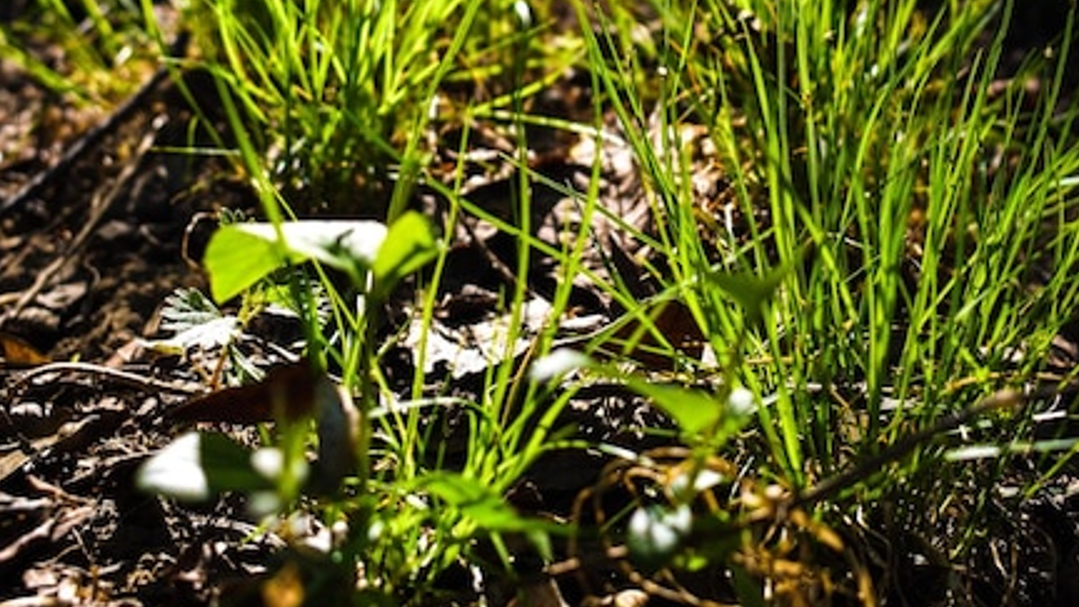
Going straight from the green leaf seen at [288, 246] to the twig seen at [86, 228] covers 25.3cm.
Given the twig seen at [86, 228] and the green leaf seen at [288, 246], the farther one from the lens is the twig.
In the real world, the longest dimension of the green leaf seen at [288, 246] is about 4.3cm.
